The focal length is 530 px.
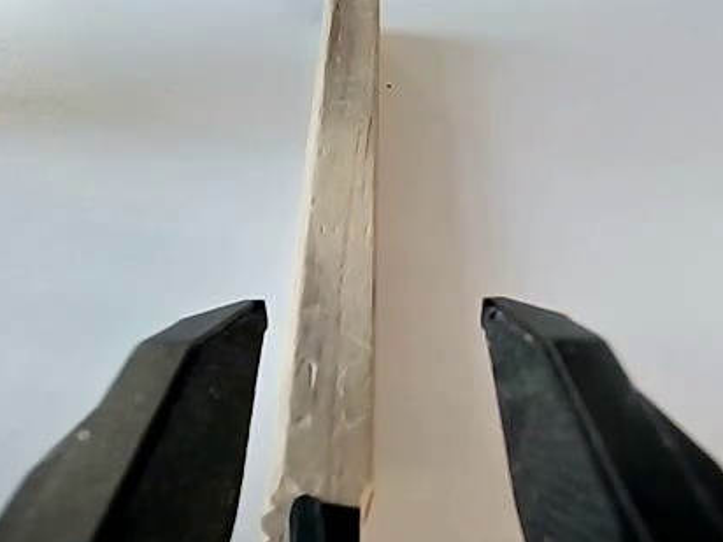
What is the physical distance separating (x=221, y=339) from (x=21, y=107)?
0.15 meters

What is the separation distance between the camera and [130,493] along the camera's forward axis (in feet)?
0.19

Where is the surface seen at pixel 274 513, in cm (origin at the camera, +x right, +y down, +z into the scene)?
(-1.4, 4.0, 8.8)

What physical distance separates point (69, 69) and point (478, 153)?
0.15 m

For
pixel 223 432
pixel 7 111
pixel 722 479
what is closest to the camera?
pixel 722 479

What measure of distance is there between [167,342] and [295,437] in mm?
29

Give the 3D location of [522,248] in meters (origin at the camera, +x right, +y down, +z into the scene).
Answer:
(0.055, -0.008, 0.179)

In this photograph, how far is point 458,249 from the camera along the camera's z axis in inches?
6.89

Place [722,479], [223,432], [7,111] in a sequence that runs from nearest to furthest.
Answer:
[722,479]
[223,432]
[7,111]

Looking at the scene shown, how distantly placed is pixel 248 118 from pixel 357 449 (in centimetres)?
14.1

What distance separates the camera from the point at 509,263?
0.17 meters

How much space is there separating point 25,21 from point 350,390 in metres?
0.21

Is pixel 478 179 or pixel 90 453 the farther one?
pixel 478 179

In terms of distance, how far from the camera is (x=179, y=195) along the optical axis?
171mm

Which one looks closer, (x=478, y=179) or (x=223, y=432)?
(x=223, y=432)

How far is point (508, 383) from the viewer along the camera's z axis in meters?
0.09

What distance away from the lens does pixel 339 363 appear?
0.10m

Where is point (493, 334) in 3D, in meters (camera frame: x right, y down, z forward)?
(0.023, 0.011, 0.092)

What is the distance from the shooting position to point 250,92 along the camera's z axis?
20.5 centimetres

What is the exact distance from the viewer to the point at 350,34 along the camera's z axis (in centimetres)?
17.7

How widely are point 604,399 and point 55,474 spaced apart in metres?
0.06

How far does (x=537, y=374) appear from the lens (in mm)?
72
